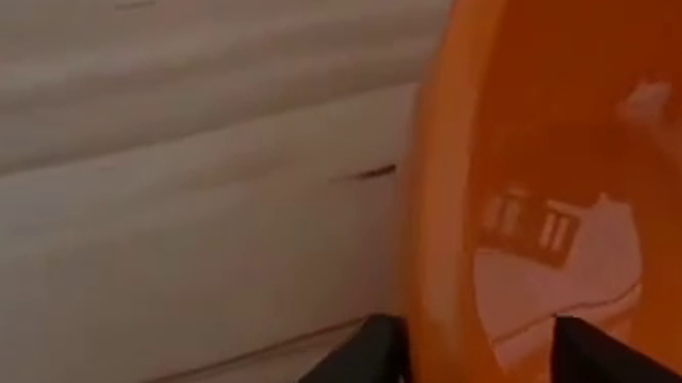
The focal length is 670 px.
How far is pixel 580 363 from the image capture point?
87mm

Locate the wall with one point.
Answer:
[476,379]

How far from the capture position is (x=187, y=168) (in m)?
0.179

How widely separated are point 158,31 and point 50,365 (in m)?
0.086

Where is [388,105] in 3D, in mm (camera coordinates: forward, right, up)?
(198, 15, 25)

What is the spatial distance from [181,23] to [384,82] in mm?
57

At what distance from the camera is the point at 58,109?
171 mm

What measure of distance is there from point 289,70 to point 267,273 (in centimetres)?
5.6

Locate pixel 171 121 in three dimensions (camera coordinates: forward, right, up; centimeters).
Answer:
(17.9, -4.3, 1.8)

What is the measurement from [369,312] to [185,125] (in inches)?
2.81

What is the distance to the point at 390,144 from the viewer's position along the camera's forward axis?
19.7cm

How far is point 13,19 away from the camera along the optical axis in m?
0.170

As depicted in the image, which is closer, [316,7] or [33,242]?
[33,242]

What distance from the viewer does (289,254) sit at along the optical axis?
0.606 ft

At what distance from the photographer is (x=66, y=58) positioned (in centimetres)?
17.3

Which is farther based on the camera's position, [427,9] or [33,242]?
[427,9]

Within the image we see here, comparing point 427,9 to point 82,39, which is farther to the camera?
point 427,9

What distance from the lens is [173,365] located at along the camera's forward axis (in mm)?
173
